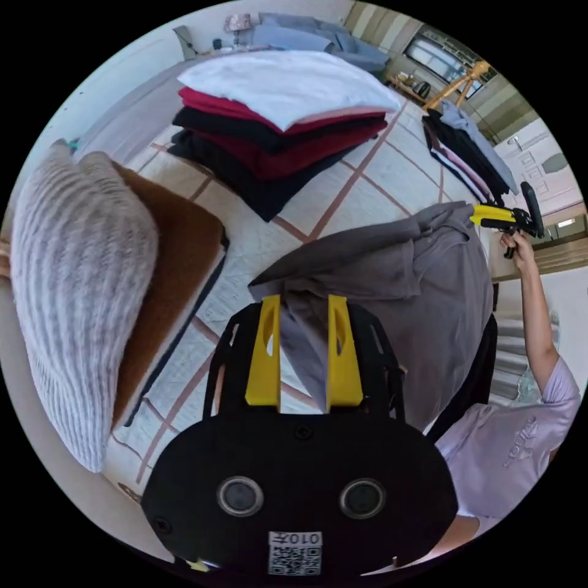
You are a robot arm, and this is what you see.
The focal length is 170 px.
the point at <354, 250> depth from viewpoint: 9.8 in.
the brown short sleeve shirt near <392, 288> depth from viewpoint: 9.7 in.
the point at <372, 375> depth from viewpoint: 2.7 in.
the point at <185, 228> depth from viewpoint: 5.2 in.
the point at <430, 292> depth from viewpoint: 10.5 in.
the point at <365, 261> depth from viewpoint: 9.6 in.
